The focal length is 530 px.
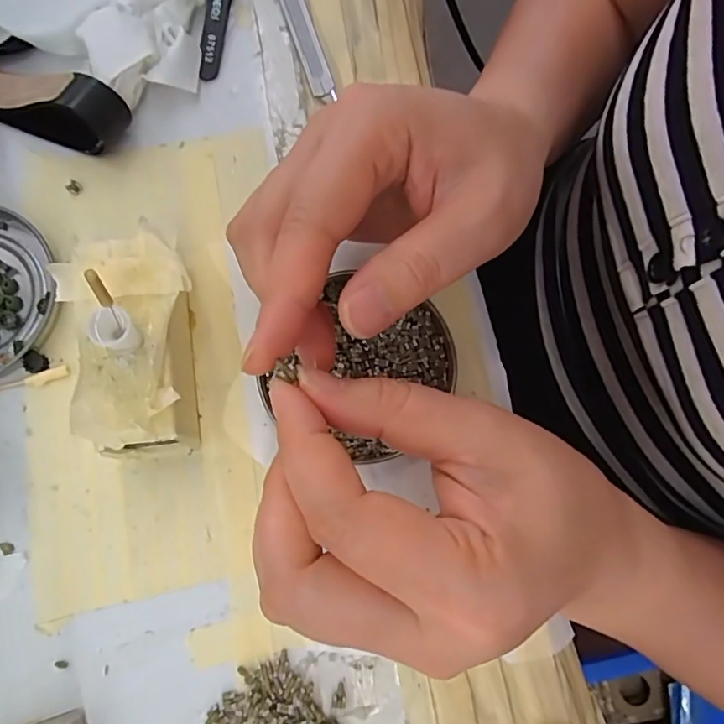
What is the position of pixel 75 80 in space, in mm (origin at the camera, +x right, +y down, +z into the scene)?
(-121, -118, 224)

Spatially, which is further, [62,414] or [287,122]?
[287,122]

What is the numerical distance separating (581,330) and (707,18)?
0.149 meters

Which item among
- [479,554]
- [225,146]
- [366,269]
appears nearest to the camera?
[479,554]

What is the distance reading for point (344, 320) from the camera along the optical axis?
149 millimetres

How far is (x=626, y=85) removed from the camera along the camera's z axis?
0.235m

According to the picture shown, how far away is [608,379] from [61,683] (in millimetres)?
291

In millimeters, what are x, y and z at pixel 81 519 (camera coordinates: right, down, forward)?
(-114, 64, 208)

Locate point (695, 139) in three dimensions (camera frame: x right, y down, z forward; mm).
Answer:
(123, -82, 205)

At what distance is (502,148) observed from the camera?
0.564 ft

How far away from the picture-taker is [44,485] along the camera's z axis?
0.688ft

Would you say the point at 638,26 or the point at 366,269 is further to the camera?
the point at 638,26

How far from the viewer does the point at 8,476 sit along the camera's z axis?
0.211 meters

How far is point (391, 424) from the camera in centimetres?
14.8

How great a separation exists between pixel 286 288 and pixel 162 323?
0.072 metres

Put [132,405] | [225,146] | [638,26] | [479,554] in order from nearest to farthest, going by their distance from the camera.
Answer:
[479,554]
[132,405]
[225,146]
[638,26]

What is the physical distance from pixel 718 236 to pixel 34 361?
0.887 feet

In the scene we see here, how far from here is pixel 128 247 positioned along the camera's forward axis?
0.652 feet

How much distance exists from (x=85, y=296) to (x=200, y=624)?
0.134 metres

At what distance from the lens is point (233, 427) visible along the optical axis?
21.8 centimetres

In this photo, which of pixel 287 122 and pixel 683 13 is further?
pixel 287 122

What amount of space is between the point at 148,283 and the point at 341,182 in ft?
0.296

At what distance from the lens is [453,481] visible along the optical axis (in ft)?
0.494
